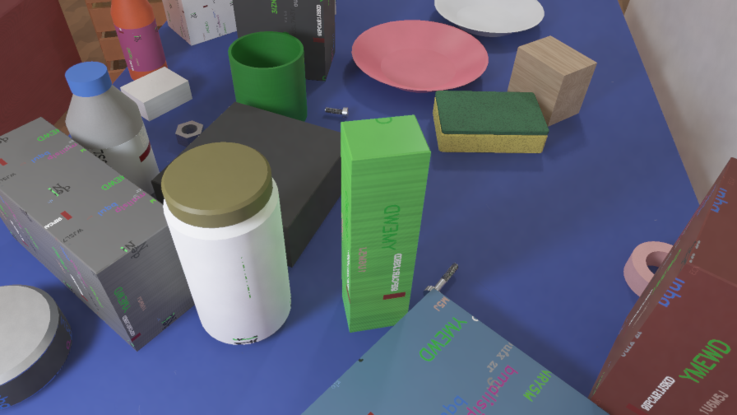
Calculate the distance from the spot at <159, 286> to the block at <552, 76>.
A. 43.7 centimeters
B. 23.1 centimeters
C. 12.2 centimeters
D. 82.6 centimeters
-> A.
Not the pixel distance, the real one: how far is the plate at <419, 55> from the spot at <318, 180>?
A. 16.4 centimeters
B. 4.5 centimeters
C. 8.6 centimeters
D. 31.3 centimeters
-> D.
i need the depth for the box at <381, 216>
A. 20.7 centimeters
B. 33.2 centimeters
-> B.
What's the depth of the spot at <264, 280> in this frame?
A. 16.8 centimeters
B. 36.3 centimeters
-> B.
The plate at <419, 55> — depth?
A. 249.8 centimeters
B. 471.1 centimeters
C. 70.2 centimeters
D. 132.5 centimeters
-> C.
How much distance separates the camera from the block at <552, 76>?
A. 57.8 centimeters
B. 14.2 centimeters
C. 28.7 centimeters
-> A.
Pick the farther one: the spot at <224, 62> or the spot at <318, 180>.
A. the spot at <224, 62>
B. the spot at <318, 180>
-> A.
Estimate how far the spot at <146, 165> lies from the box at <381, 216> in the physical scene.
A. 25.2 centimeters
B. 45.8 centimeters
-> A.
